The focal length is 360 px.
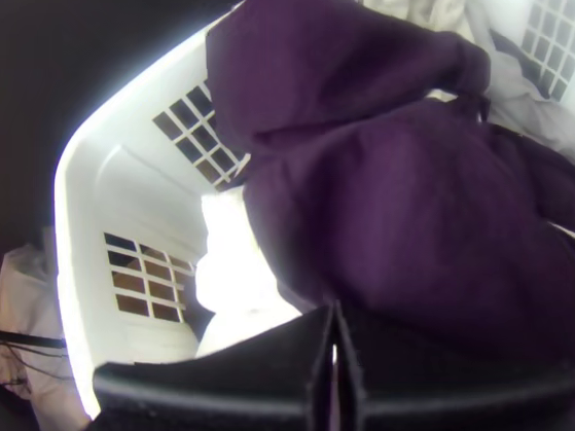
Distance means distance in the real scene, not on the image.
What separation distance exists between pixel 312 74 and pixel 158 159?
238mm

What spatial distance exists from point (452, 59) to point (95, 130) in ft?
1.03

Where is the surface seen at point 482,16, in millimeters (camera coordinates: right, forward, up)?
(226, 330, 244)

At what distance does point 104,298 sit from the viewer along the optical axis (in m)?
0.23

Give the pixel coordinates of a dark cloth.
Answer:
(440, 216)

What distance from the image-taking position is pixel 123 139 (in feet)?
1.07

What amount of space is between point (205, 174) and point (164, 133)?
0.07 metres

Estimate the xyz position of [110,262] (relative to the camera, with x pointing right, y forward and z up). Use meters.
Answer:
(-0.150, 0.271, -0.038)

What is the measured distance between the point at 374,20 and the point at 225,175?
28.1 cm

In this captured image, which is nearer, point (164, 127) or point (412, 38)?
point (412, 38)

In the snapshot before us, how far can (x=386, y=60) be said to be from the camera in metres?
0.17

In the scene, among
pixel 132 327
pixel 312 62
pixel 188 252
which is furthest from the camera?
pixel 188 252

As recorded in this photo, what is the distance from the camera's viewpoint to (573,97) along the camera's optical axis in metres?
0.31

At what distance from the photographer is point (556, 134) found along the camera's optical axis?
0.31 m

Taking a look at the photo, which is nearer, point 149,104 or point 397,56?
point 397,56

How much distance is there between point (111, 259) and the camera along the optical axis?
0.27 metres

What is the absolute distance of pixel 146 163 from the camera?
0.35 m

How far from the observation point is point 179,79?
1.018 ft
